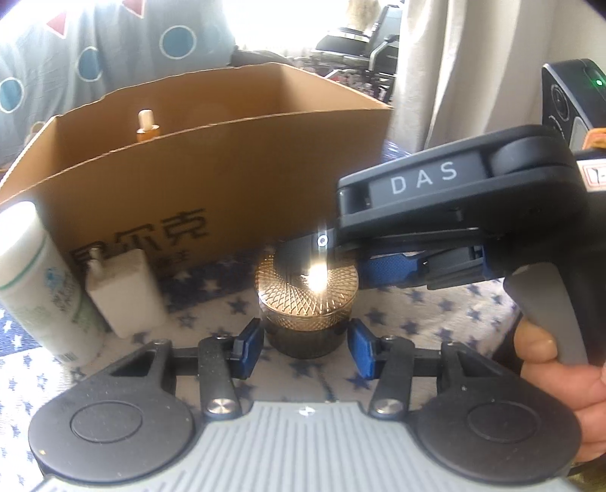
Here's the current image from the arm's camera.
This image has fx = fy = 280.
- Estimate the real-world distance between the jar at column 306, row 303 and the amber bottle at column 147, row 127.
- 230 millimetres
- What distance is the amber bottle at column 147, row 127 from the camera at?
- 220 millimetres
- the camera and the cardboard box at column 212, row 167 less than 400 millimetres apart? Reply YES or NO.
- YES
- The cardboard box at column 212, row 167 from the star-patterned blanket at column 436, row 318, distance?
- 204 millimetres
- Estimate depth: the star-patterned blanket at column 436, row 318.
- 212 millimetres
- camera distance: the spot at pixel column 254, row 187 less than the jar at column 306, row 303? Reply YES or NO.
- NO
- How far into the scene is the spot at pixel column 383, row 192, counting from the camera?
- 90 millimetres
